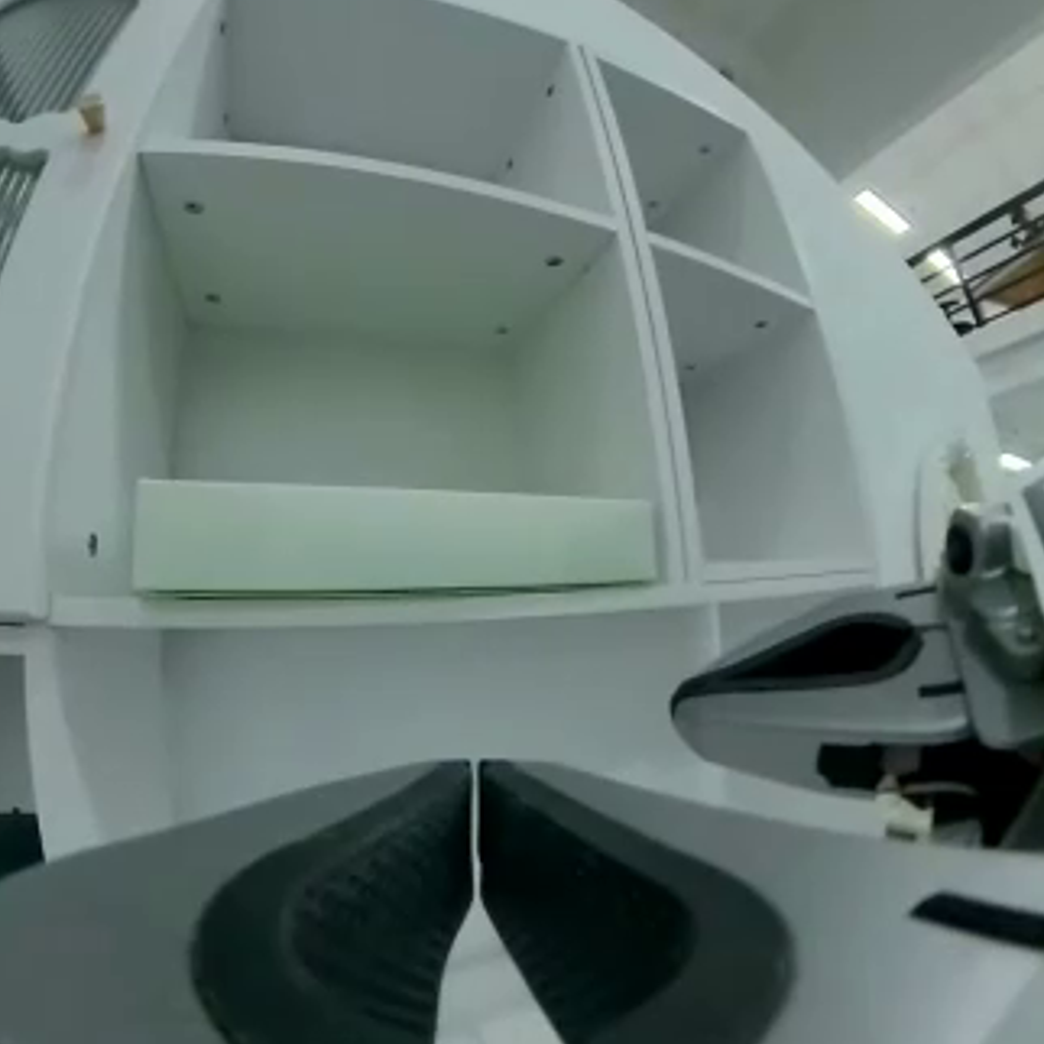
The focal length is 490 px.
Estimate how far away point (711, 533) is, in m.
0.646
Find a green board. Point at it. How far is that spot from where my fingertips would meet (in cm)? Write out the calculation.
Where the fingertips would meet: pixel (498, 738), depth ~ 11.0 cm
Green board: pixel (397, 536), depth ~ 26.2 cm
Forward = object depth - fingertip depth = 26.2 - 11.0 = 15.2 cm
Right of the fingertips ~ -4.5 cm
Down from the fingertips ~ -4.1 cm
Total distance = sqrt(forward**2 + right**2 + down**2) = sqrt(15.2**2 + (-4.5)**2 + (-4.1)**2) = 16.4 cm
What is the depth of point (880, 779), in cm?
10.6
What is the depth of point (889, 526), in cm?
86.3
